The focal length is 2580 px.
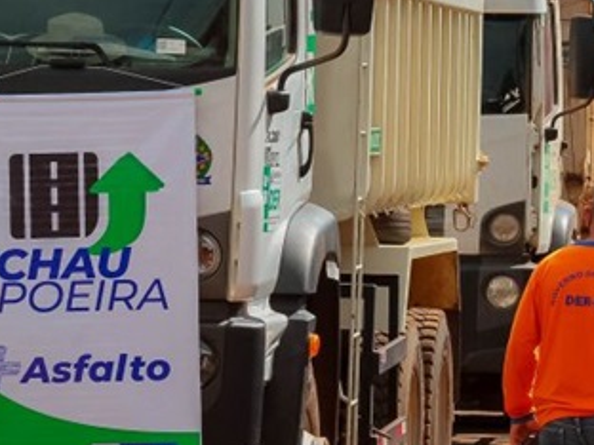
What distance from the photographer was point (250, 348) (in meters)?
9.14

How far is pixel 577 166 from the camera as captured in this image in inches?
833

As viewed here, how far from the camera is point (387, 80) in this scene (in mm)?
12305

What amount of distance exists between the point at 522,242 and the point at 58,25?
355 inches

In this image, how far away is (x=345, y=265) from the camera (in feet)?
37.7

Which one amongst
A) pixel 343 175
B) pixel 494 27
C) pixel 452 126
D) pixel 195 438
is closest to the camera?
pixel 195 438

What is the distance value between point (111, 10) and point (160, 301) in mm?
1068

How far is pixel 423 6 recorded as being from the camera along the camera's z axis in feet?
44.1

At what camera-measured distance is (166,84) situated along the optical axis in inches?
359

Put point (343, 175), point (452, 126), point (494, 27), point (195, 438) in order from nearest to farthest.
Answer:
point (195, 438) < point (343, 175) < point (452, 126) < point (494, 27)

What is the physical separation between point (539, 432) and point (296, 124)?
176 cm

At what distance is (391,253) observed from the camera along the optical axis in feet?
40.7

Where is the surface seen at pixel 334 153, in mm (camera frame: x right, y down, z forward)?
(161, -301, 11184)

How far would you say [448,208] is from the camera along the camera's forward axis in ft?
52.4

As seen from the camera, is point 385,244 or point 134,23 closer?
point 134,23

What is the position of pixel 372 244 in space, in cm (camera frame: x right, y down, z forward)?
(36, 10, 1229)

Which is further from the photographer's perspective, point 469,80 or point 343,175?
point 469,80

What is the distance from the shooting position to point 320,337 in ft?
35.4

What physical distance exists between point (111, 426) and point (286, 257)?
1.06m

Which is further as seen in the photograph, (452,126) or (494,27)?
(494,27)

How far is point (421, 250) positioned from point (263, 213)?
12.4 ft

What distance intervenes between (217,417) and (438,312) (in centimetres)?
486

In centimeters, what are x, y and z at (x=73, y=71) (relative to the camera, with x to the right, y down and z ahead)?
(-79, -54, 912)
